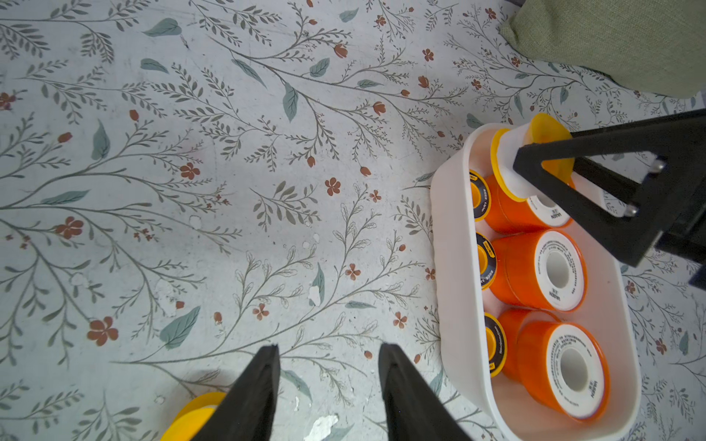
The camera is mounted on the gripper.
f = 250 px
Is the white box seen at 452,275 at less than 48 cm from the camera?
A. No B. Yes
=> B
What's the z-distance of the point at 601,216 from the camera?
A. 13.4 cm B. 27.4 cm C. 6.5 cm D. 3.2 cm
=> A
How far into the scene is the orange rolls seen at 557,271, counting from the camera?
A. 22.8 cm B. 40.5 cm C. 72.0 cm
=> A
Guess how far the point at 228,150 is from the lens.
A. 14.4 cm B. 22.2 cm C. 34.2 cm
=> B
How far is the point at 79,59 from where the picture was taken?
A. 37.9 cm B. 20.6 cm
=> B
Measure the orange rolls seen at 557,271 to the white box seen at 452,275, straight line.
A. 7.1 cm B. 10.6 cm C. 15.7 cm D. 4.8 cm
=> B
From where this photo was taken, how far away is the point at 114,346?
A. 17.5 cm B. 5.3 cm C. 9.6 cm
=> A
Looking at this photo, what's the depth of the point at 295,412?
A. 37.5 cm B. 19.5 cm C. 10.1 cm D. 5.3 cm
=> B
